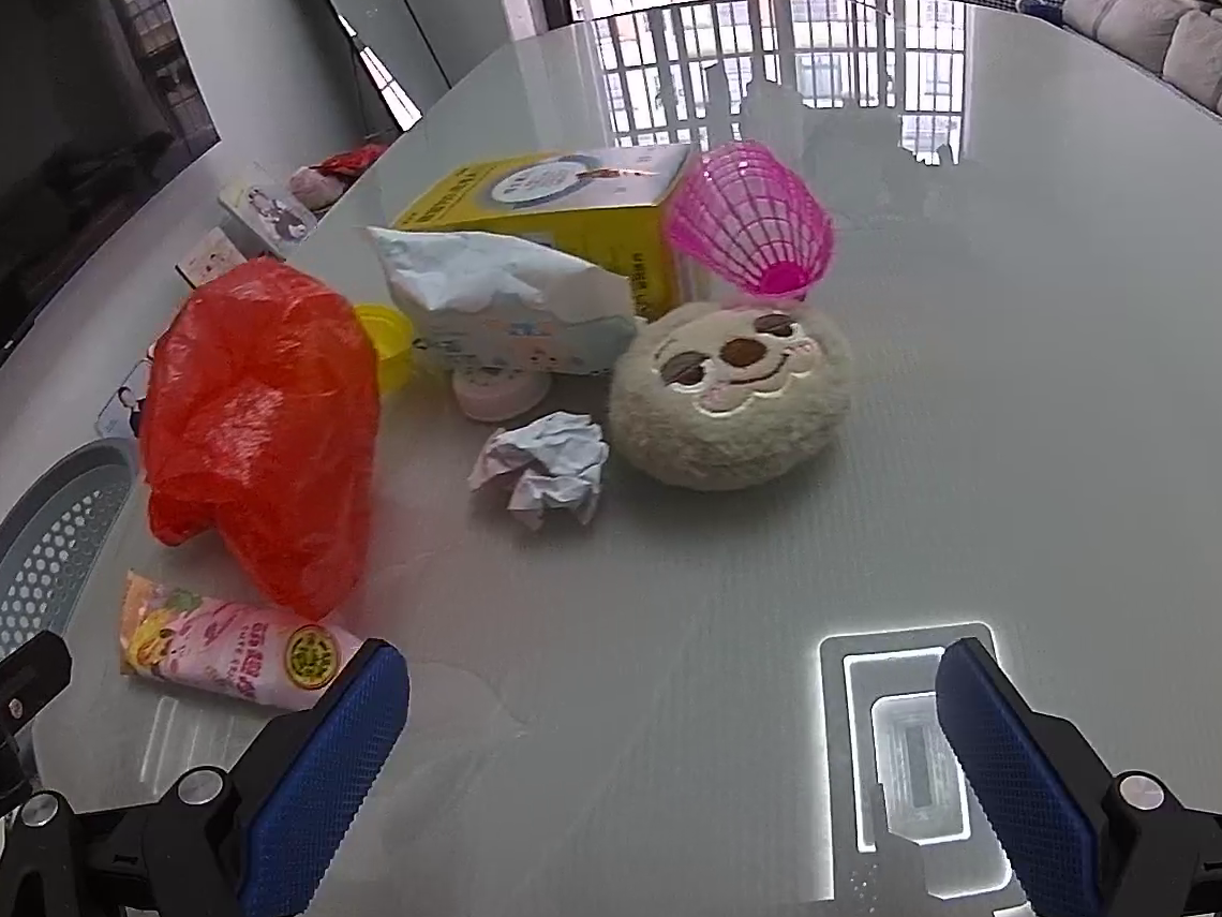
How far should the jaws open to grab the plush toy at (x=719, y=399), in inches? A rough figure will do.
3 inches.
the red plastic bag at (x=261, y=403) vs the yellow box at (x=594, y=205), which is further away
The yellow box.
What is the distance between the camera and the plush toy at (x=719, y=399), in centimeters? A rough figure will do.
18 centimeters.
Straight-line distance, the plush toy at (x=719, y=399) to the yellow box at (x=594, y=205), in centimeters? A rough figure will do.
9 centimeters.
